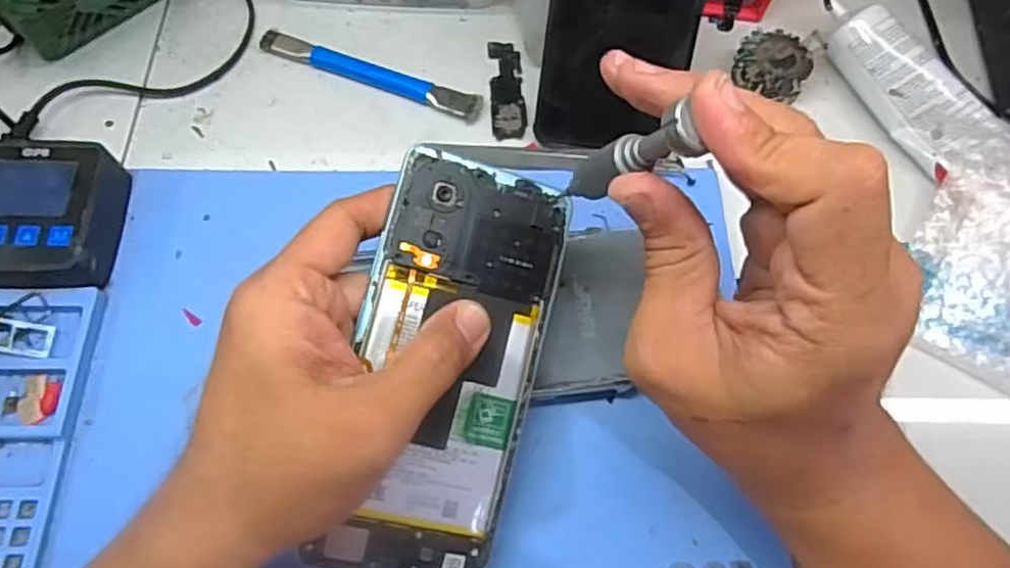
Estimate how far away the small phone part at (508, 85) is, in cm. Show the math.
Edge pixels: (504, 42), (511, 140)
True size parallel to the image plane ≈ 5.8 cm
Size in the image = √((511 - 504)² + (140 - 42)²) = 98 px
Focal length ≈ 700 px
Depth = focal length × true size / size in the image = 700 × 5.8 / 98 = 41.4 cm
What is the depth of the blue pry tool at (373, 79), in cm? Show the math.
Edge pixels: (260, 39), (480, 111)
True size parallel to the image plane ≈ 13.6 cm
Size in the image = √((480 - 260)² + (111 - 39)²) = 231 px
Depth = focal length × true size / size in the image = 700 × 13.6 / 231 = 41.2 cm
